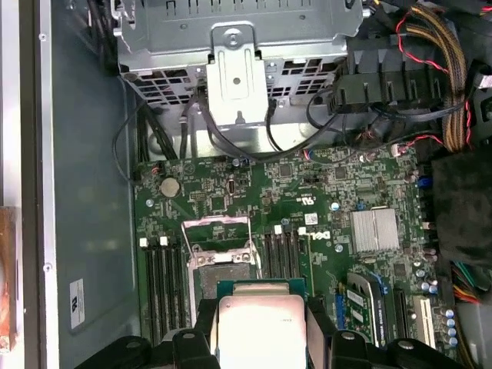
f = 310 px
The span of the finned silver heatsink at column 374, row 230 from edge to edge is 5 cm.
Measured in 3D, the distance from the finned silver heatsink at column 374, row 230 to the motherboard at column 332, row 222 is 4 cm.
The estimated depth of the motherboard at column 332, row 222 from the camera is 32 cm.
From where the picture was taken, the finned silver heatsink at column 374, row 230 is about 31 cm away.
